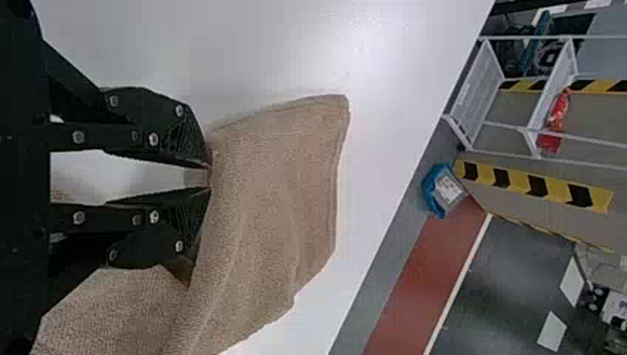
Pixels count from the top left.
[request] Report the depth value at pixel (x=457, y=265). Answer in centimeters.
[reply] Approx. 238.5 cm.
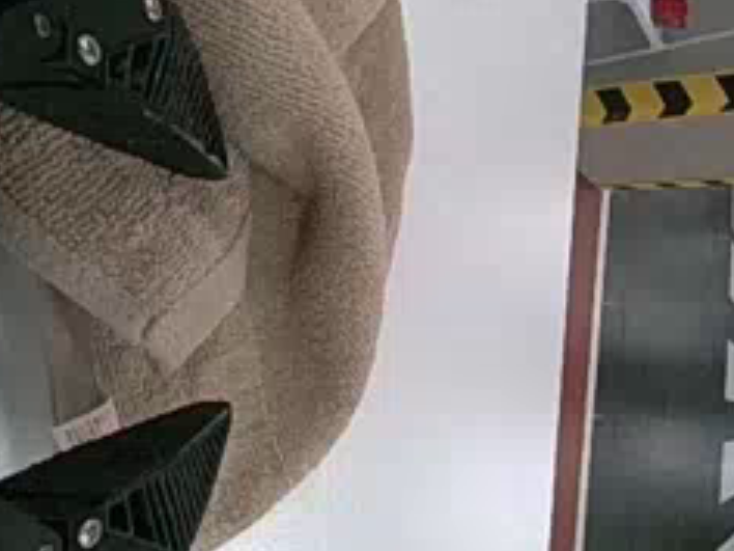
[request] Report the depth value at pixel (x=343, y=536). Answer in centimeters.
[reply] Approx. 30.0 cm.
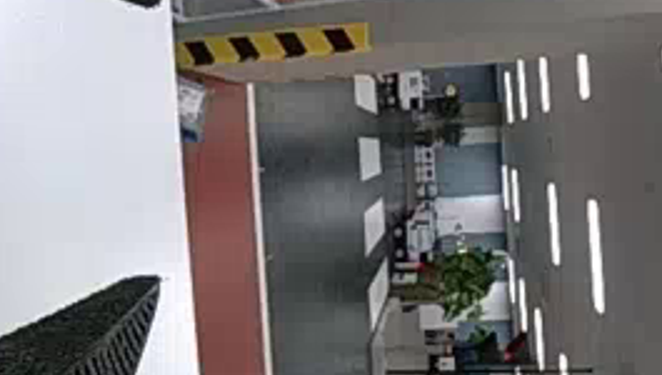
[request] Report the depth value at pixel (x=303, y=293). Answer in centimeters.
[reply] Approx. 398.4 cm.
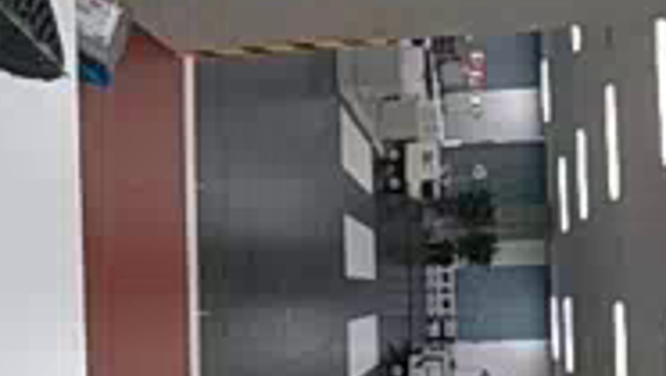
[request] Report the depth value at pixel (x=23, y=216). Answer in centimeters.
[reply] Approx. 51.5 cm.
